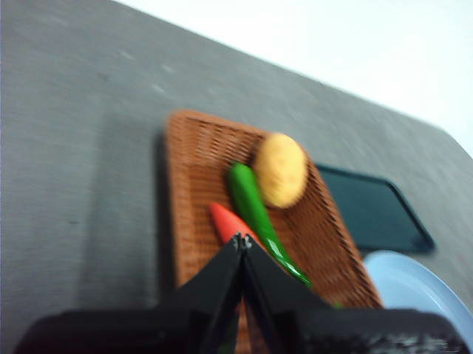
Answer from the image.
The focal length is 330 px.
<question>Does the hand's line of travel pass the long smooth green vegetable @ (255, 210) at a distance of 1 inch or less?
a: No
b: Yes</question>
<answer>a: No</answer>
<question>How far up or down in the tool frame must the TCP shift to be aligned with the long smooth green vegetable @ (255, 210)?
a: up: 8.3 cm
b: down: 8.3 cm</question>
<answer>b: down: 8.3 cm</answer>
